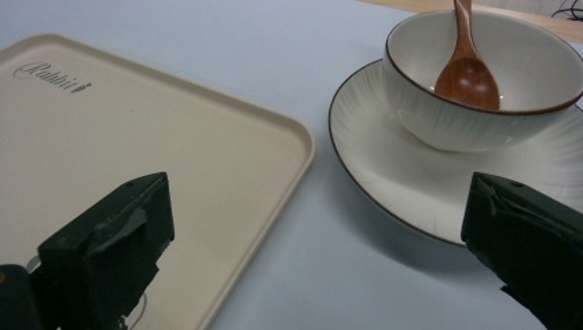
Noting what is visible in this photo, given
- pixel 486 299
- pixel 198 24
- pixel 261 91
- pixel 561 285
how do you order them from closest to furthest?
pixel 561 285 < pixel 486 299 < pixel 261 91 < pixel 198 24

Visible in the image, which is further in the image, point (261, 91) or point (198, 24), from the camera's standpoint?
point (198, 24)

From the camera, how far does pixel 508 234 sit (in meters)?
0.072

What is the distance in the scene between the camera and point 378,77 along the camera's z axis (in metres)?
0.259

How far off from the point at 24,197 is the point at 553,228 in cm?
30.6

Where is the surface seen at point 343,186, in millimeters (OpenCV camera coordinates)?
(38, 16, 221)

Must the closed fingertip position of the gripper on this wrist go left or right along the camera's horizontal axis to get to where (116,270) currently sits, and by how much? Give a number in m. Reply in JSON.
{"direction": "left", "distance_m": 0.045}

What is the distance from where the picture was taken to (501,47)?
21.8 centimetres

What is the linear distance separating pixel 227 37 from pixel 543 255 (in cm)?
35.8

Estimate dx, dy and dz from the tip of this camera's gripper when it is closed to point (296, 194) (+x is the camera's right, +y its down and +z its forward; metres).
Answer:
(-0.005, 0.015, 0.106)

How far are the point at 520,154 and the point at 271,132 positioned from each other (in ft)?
0.626

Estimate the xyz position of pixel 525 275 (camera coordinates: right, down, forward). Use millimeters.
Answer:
(55, 26, 69)

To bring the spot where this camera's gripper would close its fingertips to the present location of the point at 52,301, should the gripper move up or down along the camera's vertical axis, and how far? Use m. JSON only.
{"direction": "down", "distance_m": 0.019}

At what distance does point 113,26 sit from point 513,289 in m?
0.464

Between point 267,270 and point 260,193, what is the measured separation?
0.055m

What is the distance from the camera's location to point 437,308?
0.556ft

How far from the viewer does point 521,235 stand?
68 mm

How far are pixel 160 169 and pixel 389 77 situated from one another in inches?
7.20

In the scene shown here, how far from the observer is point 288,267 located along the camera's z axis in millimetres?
187

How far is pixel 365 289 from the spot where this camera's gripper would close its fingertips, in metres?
0.100

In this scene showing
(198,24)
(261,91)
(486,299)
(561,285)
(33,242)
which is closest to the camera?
(561,285)

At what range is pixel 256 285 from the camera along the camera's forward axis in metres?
0.181

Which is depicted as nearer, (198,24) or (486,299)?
(486,299)

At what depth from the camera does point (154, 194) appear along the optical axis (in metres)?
0.077

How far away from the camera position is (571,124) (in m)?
0.215

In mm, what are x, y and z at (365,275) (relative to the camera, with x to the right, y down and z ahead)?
(45, 68, 182)

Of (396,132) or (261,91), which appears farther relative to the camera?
(261,91)
